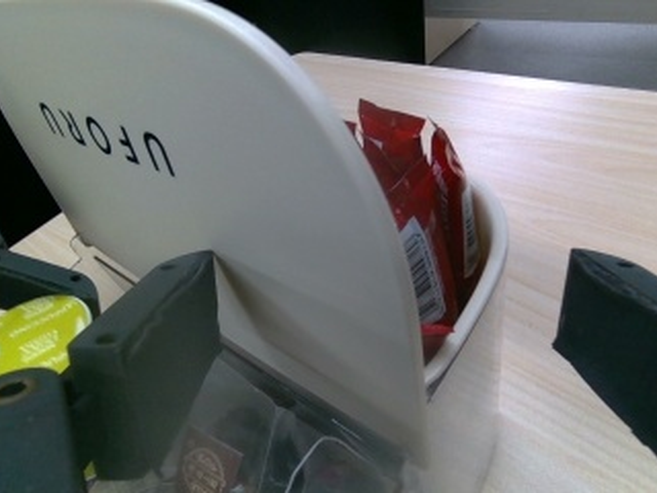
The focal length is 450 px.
At what distance from the camera does the lid at (171, 173) appear?
It's roughly 3.8 inches from the lens.
At what distance from the camera does the spot at pixel (602, 60) appear?
It's roughly 56.6 inches from the lens.
At what distance from the camera does the spot at pixel (530, 159) appear?
It's roughly 13.2 inches from the lens.
At what distance from the camera does the spot at pixel (522, 91) appear?
It's roughly 15.9 inches from the lens.
At what distance from the camera does the spot at pixel (185, 372) appear?
It's roughly 3.1 inches from the lens.
